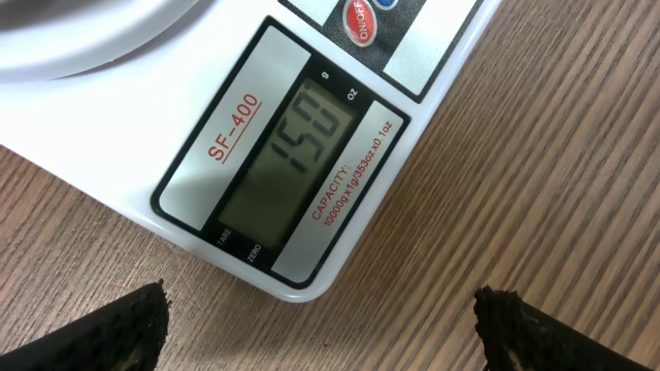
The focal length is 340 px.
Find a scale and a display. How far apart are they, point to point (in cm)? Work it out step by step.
Scale: pixel (239, 133), depth ≈ 10.1 cm
Display: pixel (264, 205), depth ≈ 10.4 cm
Offset in the image plane ≈ 2.3 cm
Depth offset = 10.4 − 10.1 = 0.3 cm
Total distance = √(offset in the image plane² + depth offset²) = √(2.3² + 0.3²) = 2.3 cm
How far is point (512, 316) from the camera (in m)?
0.084
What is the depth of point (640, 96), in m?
0.138
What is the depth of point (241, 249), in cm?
10.3
